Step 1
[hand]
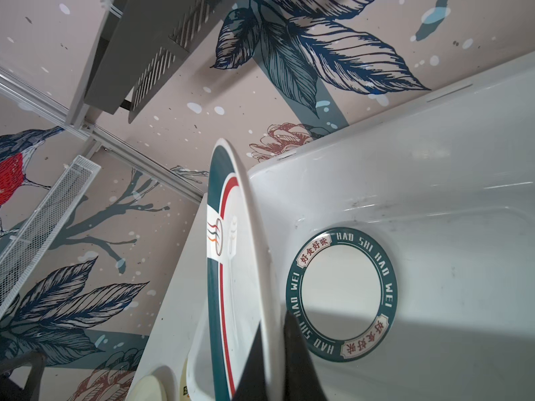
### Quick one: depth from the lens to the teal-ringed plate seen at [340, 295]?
336 millimetres

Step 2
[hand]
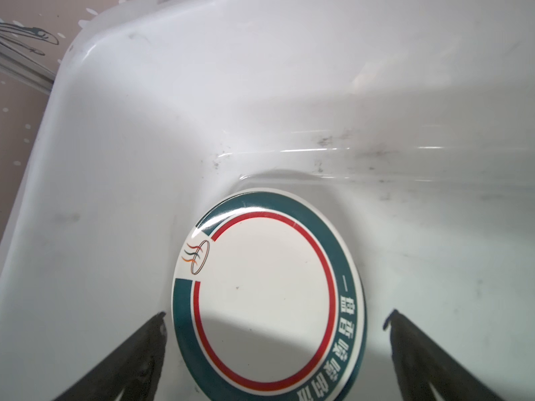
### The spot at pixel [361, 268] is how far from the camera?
191 millimetres

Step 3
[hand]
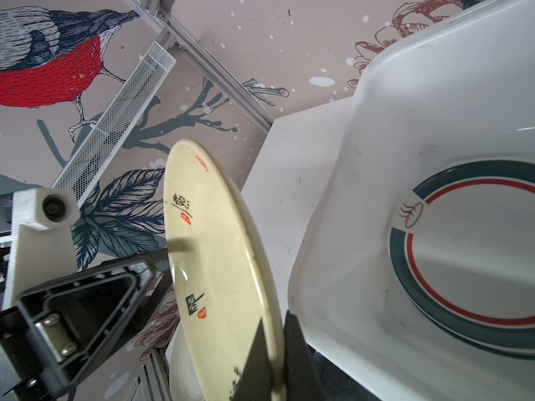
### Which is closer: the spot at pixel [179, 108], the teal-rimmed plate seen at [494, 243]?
The teal-rimmed plate seen at [494, 243]

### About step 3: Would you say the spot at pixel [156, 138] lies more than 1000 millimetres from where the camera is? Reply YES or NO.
NO

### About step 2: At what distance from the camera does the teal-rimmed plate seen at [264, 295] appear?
213 millimetres

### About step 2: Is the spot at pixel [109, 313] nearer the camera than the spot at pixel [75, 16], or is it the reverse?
The spot at pixel [109, 313]

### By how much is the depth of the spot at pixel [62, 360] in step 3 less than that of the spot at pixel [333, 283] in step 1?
202 millimetres

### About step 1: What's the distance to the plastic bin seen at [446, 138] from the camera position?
241 millimetres

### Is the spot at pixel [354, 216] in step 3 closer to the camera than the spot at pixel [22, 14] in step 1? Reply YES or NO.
YES

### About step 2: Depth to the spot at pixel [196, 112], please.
206 millimetres

